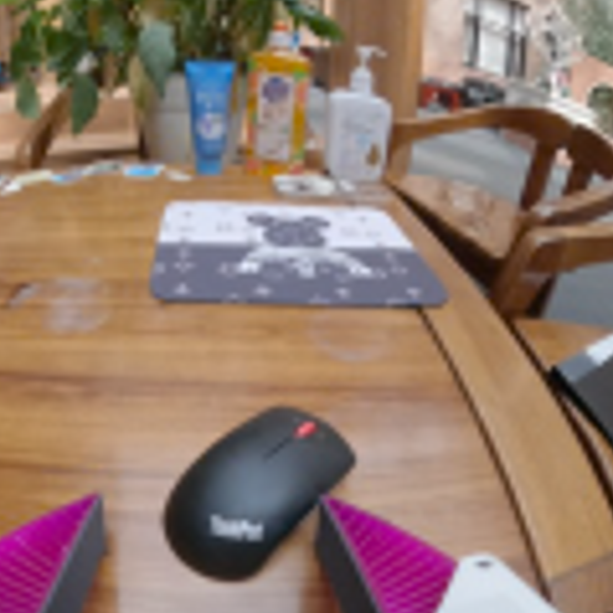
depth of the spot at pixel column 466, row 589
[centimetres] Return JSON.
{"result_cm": 9.0}
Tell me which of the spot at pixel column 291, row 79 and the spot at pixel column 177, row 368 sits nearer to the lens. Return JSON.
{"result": "spot at pixel column 177, row 368"}
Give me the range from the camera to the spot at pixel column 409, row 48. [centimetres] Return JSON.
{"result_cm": 146.9}
